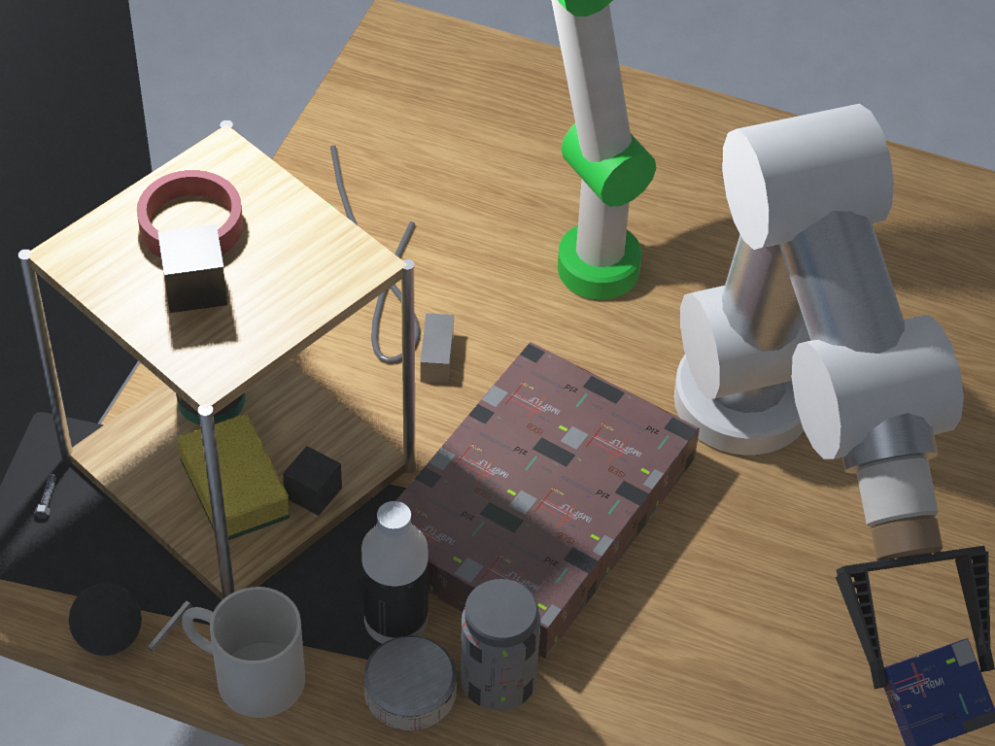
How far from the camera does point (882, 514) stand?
6.332 ft

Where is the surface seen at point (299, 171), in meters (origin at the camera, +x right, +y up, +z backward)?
(-0.220, 0.225, -2.465)

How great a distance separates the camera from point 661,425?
2182 mm

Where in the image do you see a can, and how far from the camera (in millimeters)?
(410, 683), 2011 millimeters

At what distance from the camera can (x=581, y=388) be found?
2.210 meters

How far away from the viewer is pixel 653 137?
8.243 ft

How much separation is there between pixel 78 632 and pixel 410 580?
31.1cm

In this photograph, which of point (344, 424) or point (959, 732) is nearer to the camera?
point (959, 732)

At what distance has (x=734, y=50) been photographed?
3.707 metres

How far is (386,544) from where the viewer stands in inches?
77.65

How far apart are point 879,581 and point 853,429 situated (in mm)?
267

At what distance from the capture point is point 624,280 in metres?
2.338

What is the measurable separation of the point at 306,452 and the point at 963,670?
2.163 feet

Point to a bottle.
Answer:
[394, 575]

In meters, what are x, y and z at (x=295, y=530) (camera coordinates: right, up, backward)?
(-0.195, -0.153, -2.139)

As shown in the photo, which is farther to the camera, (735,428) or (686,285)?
(686,285)

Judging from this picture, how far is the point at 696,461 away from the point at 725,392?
0.097 m

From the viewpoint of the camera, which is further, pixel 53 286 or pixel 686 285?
pixel 686 285

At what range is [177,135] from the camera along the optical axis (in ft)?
11.646
